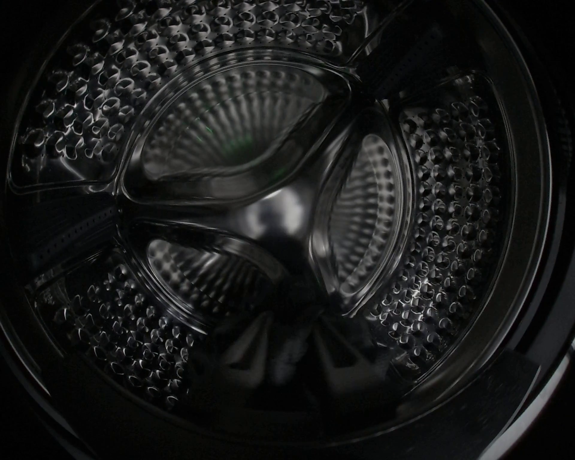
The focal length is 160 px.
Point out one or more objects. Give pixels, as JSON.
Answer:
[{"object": "drum", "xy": [455, 197]}]

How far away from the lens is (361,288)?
27.8 cm

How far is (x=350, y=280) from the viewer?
277 millimetres
